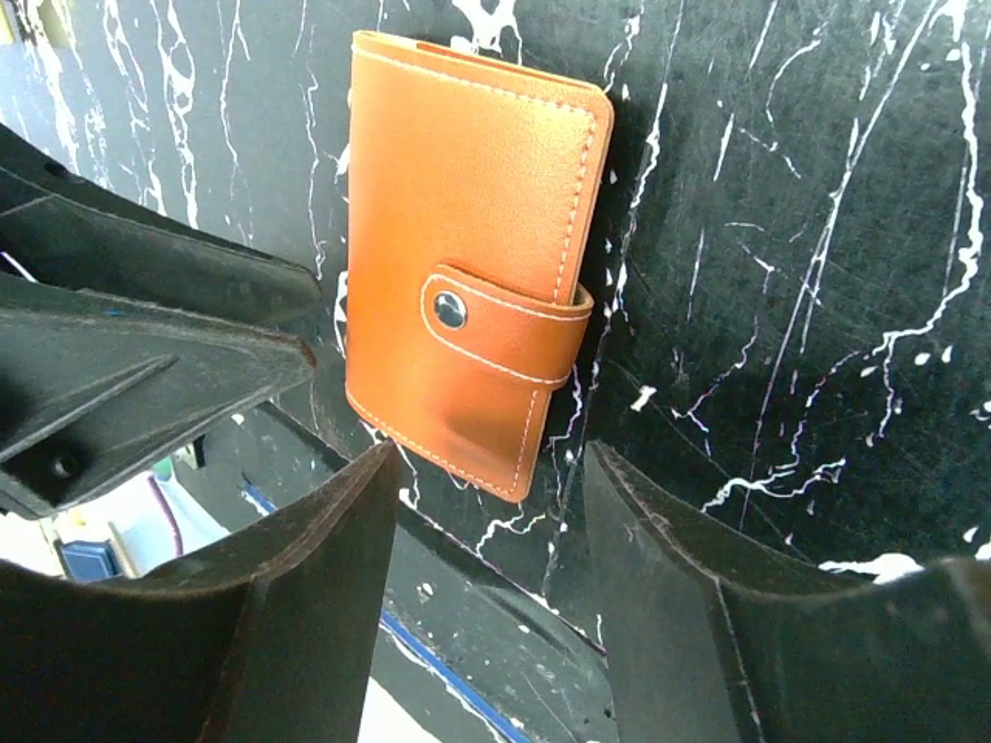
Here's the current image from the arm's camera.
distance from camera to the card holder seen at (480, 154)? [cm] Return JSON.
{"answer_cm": 12.9}
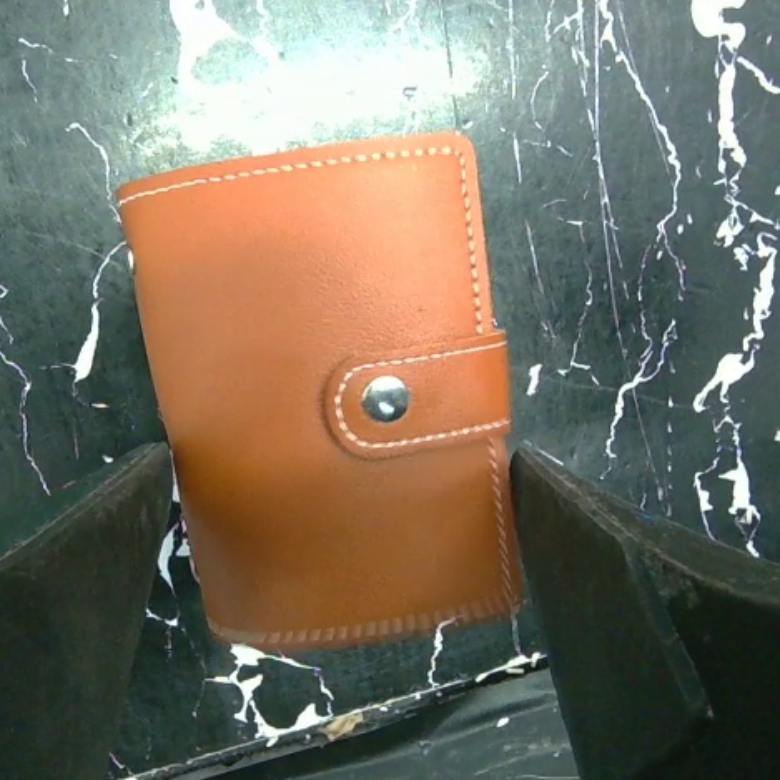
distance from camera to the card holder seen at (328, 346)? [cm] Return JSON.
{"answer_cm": 13.5}
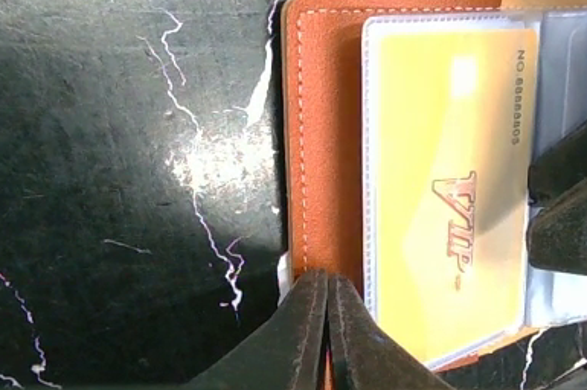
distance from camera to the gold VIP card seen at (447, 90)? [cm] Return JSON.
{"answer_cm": 14.3}
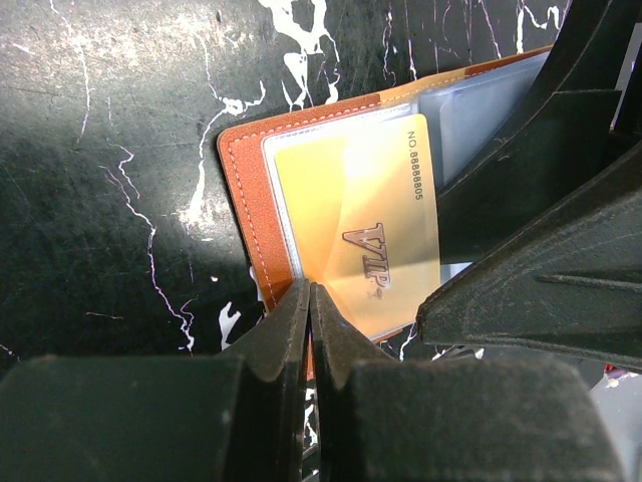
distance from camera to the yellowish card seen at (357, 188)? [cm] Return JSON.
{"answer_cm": 14.0}
